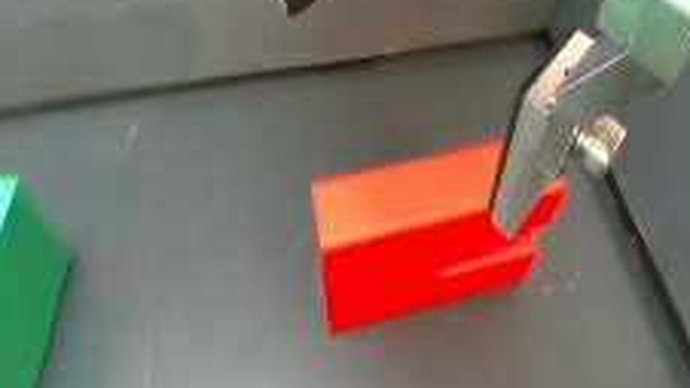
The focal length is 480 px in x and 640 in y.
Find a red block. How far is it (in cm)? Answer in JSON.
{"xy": [404, 236], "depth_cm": 18.5}
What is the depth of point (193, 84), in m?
0.290
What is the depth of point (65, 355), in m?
0.218
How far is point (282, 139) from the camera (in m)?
0.278
